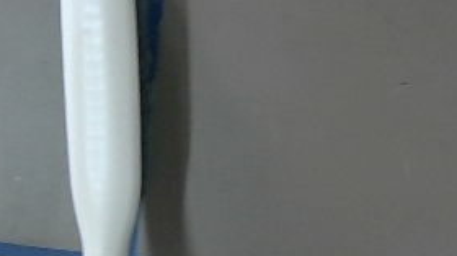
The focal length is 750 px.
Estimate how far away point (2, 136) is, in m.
0.46
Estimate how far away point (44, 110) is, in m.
0.45
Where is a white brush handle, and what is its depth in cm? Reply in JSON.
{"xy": [98, 2], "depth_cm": 39.0}
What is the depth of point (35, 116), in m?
0.45
